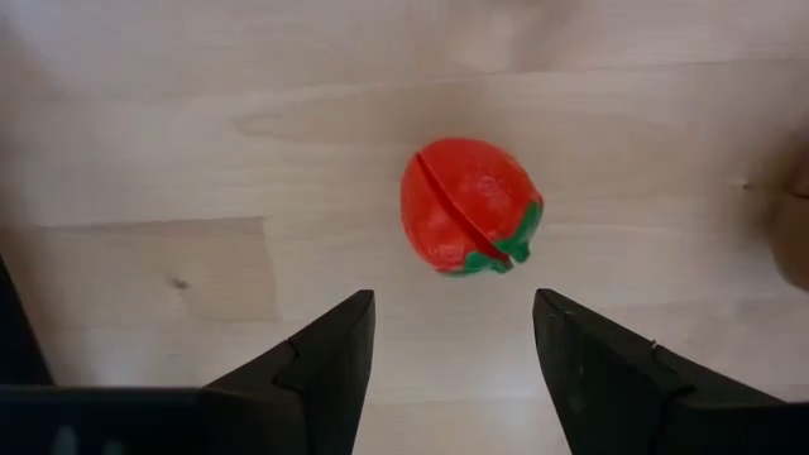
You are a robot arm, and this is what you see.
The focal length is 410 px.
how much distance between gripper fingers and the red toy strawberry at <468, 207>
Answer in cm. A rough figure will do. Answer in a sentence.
The distance separating the red toy strawberry at <468, 207> from the fingertips is 3 cm.

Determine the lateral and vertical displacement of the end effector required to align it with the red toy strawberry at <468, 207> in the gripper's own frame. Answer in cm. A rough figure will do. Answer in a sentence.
To line the gripper up with the red toy strawberry at <468, 207> in its own frame, it should move 1 cm right and 2 cm up.

